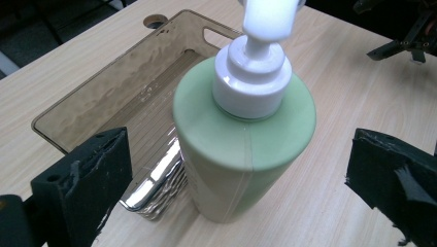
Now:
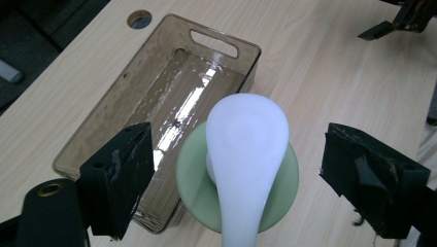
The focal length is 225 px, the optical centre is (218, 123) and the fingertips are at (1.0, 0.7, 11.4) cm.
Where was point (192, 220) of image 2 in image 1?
[174, 218]
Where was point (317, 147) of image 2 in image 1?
[322, 158]
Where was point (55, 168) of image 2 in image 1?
[34, 127]
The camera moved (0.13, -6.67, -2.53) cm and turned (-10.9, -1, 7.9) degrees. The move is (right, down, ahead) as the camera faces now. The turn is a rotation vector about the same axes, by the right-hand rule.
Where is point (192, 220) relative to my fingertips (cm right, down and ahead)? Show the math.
Same point in image 1: (174, 218)
Lens distortion: small
Corrected for the turn = (174, 218) rotated by (10.9, 1, -7.9) degrees = (190, 175)
Disparity in y = 175 - 220 = -45 px
Pixels from centre = 175 - 123 = 52 px
Depth = (focal length * move down - pixels from centre * move ahead) / disparity = (225 * (-6.67) - 52 * (-2.53)) / (-45) = (-1500.75 - (-131.56)) / (-45) = -1369.19 / (-45) = 30.4 cm
Right of the camera = (x - centre x) * depth / focal length = (192 - 218) * 30.4 / 225 = -3.5 cm
Down from the camera = (y - centre y) * depth / focal length = (220 - 123) * 30.4 / 225 = 13.1 cm
Offset = (right, down, depth) - fingertips = (-3.5, 13.1, 30.4) - (1.0, 0.7, 11.4) = (-4.5, 12.4, 19.0) cm
Between the fingers? no
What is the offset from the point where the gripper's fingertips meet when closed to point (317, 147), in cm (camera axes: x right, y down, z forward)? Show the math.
Same point in image 1: (322, 158)
Lens distortion: small
Corrected for the turn = (322, 158) rotated by (10.9, 1, -7.9) degrees = (327, 100)
Disparity in y = 100 - 147 = -47 px
Pixels from centre = 100 - 123 = -23 px
Depth = (focal length * move down - pixels from centre * move ahead) / disparity = (225 * (-6.67) - (-23) * (-2.53)) / (-47) = (-1500.75 - 58.19) / (-47) = -1558.94 / (-47) = 33.2 cm
Right of the camera: about 14.8 cm
Down from the camera: about 3.6 cm
Offset = (right, down, depth) - fingertips = (14.8, 3.6, 33.2) - (1.0, 0.7, 11.4) = (13.8, 2.9, 21.8) cm
Between the fingers? no
